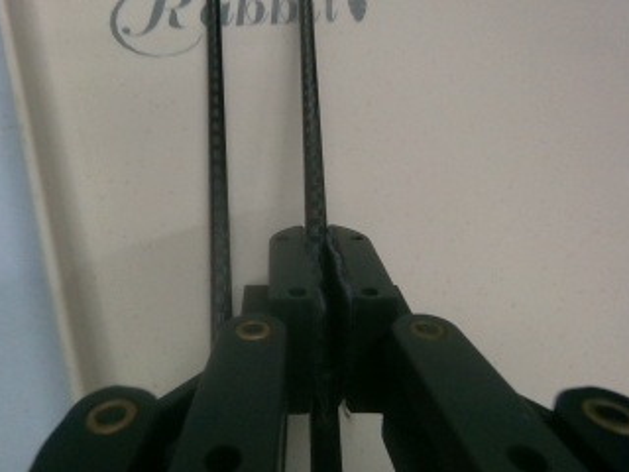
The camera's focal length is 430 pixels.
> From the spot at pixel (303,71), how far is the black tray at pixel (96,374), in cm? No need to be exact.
not in view
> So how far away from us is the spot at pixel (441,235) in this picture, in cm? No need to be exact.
15 cm
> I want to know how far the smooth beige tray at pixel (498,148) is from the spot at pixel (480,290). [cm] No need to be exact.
6 cm
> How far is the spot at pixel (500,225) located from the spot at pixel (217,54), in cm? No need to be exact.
12 cm
